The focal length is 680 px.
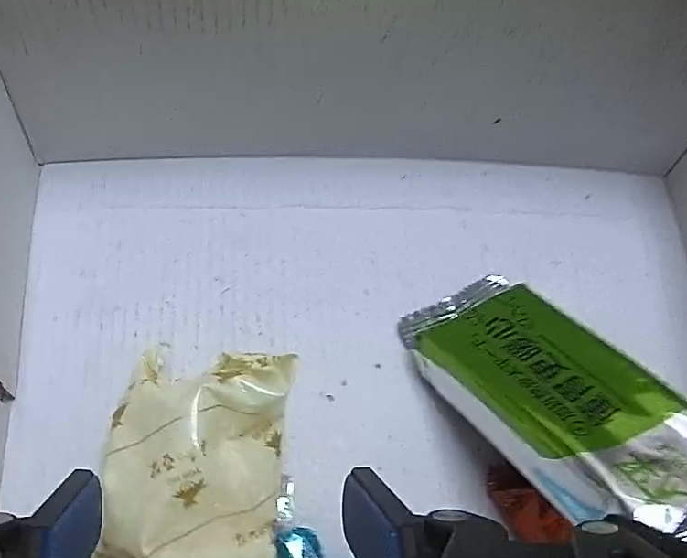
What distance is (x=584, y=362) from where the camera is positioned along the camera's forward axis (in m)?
0.198

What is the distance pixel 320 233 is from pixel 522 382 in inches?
3.79

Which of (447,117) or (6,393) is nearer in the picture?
(6,393)

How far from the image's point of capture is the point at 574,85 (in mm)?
238

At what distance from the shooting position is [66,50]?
20.2 cm

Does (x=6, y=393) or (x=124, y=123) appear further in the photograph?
(x=124, y=123)

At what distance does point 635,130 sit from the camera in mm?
262

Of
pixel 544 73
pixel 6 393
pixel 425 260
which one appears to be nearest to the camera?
pixel 6 393

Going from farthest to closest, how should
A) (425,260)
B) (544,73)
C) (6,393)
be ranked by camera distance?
(425,260), (544,73), (6,393)

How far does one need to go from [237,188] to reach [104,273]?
0.060m

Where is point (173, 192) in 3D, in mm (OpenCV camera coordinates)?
(-64, -33, 254)

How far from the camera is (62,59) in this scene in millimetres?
206

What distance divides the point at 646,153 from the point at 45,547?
272 mm

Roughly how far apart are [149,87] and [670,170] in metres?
0.225

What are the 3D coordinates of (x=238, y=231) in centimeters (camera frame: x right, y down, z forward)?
(-3.9, -1.7, 25.0)

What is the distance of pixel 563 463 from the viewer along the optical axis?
176 millimetres

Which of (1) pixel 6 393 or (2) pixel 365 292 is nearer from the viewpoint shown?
(1) pixel 6 393

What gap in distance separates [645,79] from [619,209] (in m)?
0.064

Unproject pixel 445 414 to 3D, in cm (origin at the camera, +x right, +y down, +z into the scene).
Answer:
(3.6, 4.6, 23.1)

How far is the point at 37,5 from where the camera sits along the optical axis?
0.184m

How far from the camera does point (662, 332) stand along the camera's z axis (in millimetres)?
258

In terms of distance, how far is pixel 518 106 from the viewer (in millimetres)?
249
